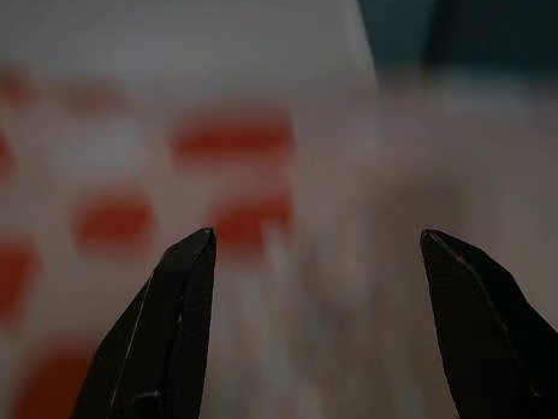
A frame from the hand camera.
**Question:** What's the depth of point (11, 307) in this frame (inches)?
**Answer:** roughly 10.5 inches

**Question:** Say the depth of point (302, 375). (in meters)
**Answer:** roughly 0.242 meters

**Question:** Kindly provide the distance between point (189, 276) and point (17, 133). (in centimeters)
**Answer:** roughly 28.8 centimeters

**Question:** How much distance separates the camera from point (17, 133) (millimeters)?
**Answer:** roughly 319 millimeters

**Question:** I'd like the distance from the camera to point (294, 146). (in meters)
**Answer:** roughly 0.295 meters

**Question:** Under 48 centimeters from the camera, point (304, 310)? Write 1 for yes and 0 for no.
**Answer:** 1

